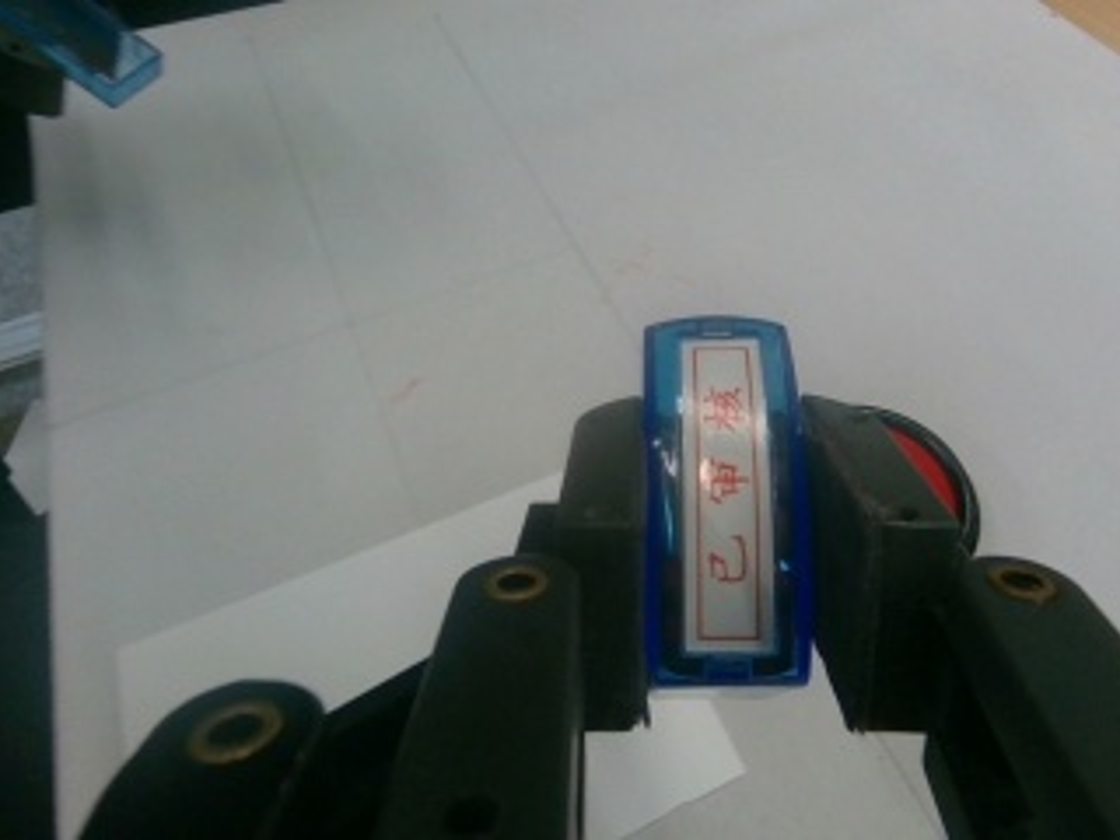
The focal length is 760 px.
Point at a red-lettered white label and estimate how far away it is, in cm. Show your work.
Position in the image: (722, 400)
Opposite edges: (725, 340), (730, 648)
Size in the image = √((730 − 725)² + (648 − 340)²) = 308 px
Real size ≈ 3.8 cm
Distance from the camera = focal length × real size / size in the image = 760 × 3.8 / 308 = 9.4 cm
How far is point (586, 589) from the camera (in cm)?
7.7
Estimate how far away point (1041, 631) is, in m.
0.065
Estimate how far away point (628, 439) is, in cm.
9.4
